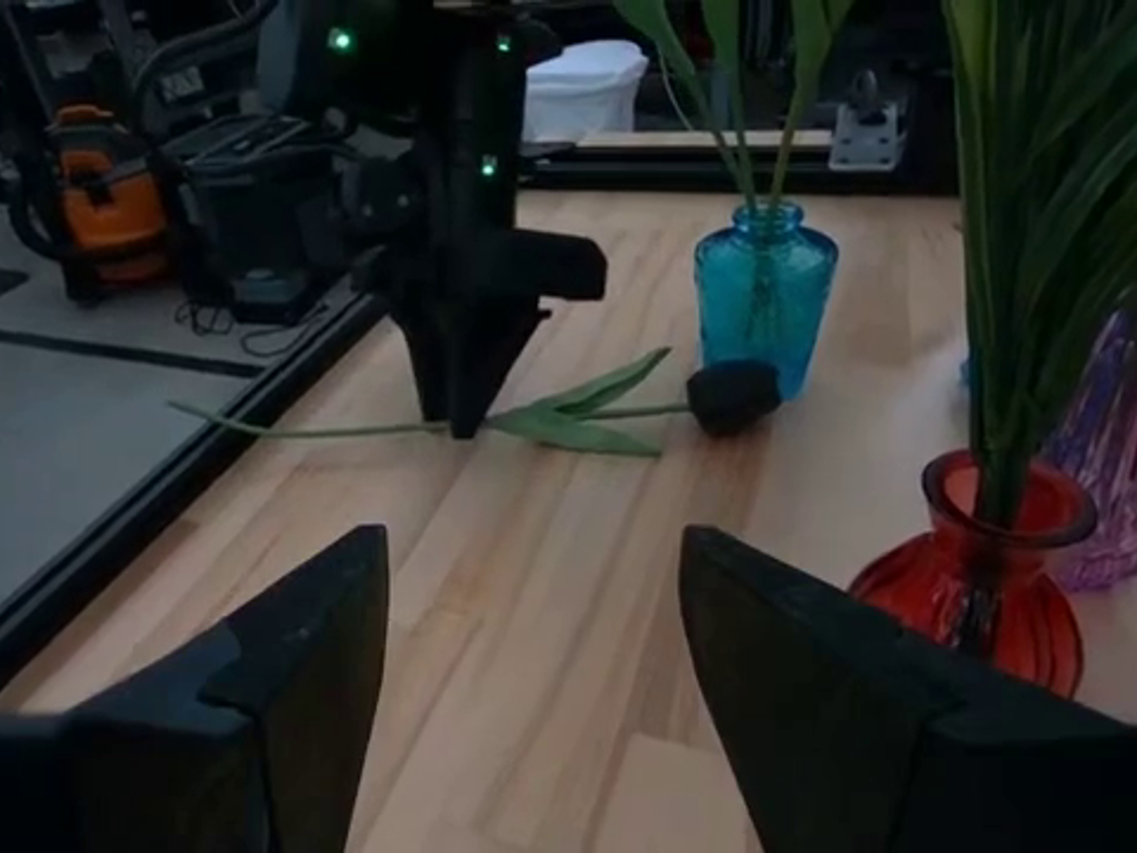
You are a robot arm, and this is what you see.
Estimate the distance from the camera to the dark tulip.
around 15.2 inches
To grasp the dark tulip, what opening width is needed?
around 1.8 inches
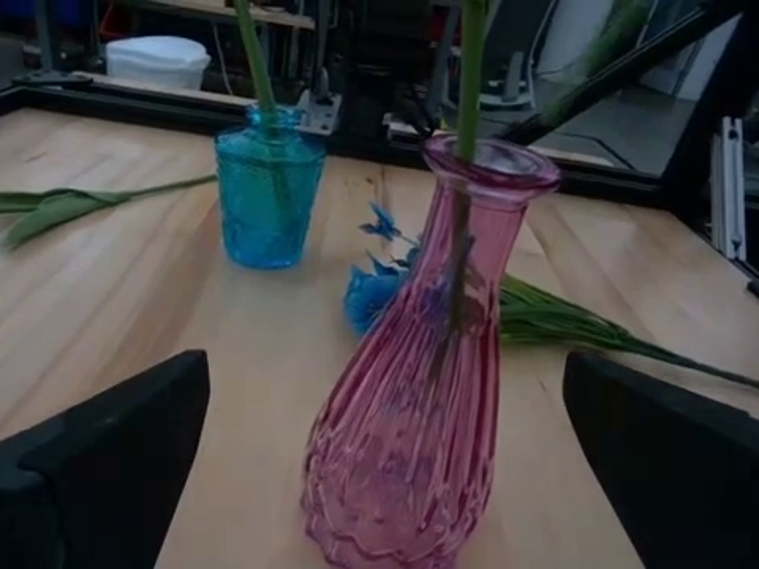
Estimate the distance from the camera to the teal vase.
around 12.3 inches
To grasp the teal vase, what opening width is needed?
around 2.4 inches
